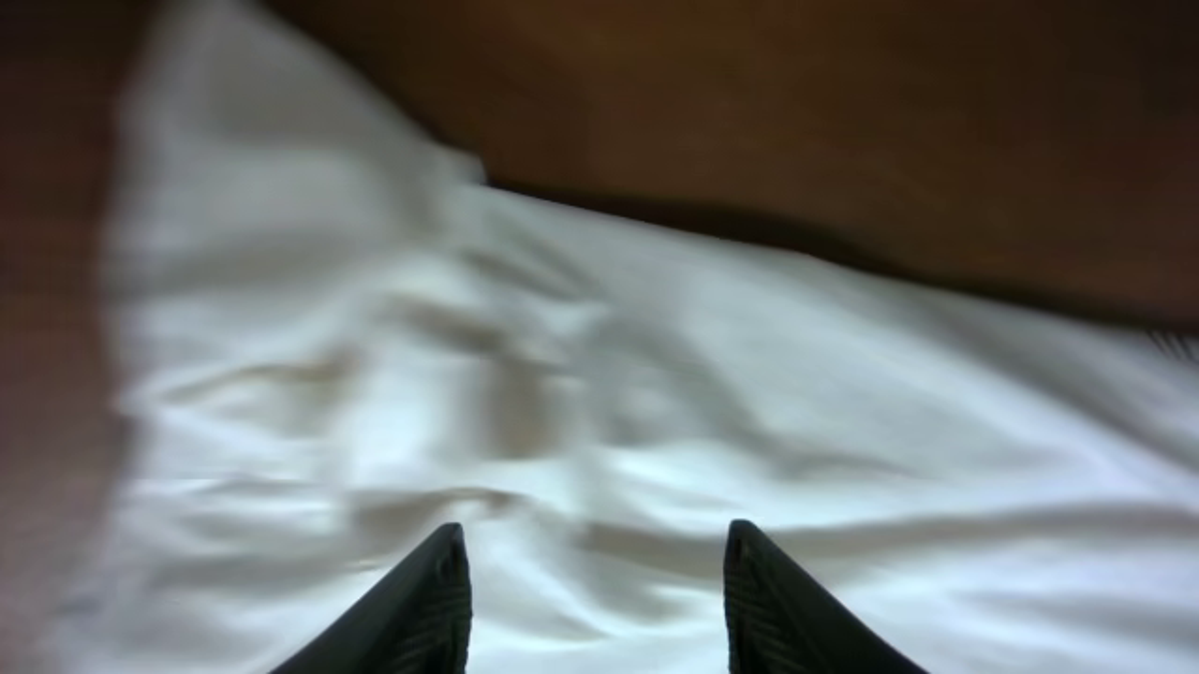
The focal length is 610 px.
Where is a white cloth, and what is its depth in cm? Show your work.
Location: (431, 349)
Edge pixels: (118, 337), (1139, 337)
Size in the image = 1139 - 118 = 1021 px
True size ≈ 33.6 cm
Depth = focal length * true size / size in the image = 610 * 33.6 / 1021 = 20.1 cm
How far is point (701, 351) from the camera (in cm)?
19.8
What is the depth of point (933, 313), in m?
0.20
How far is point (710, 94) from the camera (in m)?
0.18
